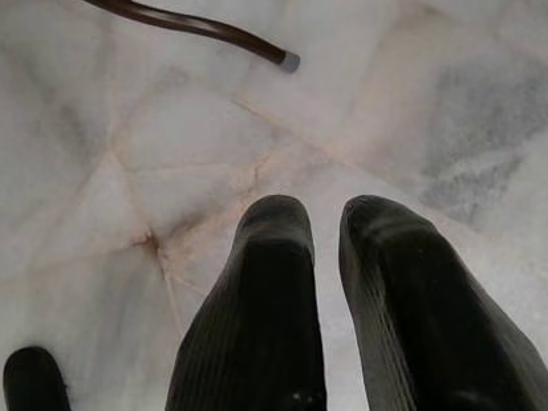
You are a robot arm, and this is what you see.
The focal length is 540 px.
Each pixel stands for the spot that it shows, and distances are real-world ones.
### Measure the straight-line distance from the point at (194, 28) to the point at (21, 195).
~0.329m

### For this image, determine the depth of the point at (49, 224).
~0.702m

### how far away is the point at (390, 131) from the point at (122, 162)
~0.363m

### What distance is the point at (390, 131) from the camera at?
~0.713m

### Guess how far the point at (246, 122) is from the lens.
~0.722m

